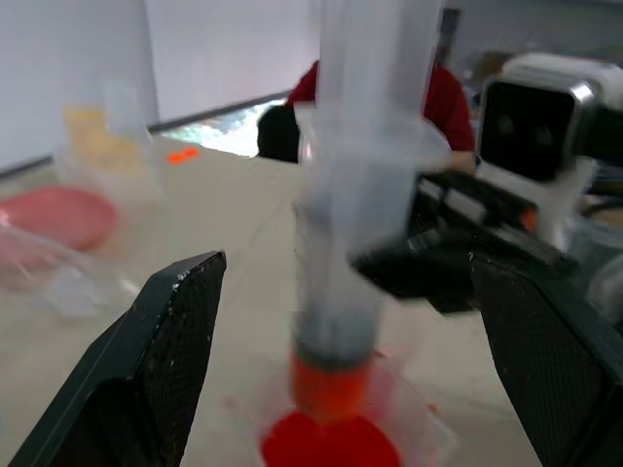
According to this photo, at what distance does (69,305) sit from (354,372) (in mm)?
282

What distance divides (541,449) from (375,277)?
0.217 feet

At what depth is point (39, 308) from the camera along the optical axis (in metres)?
0.327

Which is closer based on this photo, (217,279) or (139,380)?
(139,380)

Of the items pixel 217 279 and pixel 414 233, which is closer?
pixel 217 279

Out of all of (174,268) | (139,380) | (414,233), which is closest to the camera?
(139,380)

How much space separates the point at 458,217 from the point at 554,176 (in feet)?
0.129

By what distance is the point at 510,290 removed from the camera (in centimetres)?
8.1

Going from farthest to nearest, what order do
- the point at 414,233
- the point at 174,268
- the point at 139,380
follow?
1. the point at 414,233
2. the point at 174,268
3. the point at 139,380

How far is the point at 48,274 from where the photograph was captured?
0.338 meters

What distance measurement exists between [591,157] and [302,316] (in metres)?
0.130

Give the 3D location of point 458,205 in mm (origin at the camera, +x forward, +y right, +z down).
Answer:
(163, 62, -13)

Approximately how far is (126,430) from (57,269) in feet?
1.122

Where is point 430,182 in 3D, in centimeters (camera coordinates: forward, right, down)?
(17.6, 5.5, -2.4)

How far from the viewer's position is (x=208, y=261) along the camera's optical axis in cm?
9.3

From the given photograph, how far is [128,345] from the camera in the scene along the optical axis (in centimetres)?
6.2

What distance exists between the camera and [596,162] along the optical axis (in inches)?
5.75

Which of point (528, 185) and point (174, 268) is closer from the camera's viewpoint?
point (174, 268)

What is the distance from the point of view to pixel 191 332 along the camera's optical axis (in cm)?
7.7

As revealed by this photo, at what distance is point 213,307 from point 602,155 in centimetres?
14.6

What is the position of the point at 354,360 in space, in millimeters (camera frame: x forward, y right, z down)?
(172, 19, 56)

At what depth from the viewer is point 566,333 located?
2.56 inches

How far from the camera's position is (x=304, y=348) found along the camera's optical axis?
174 mm
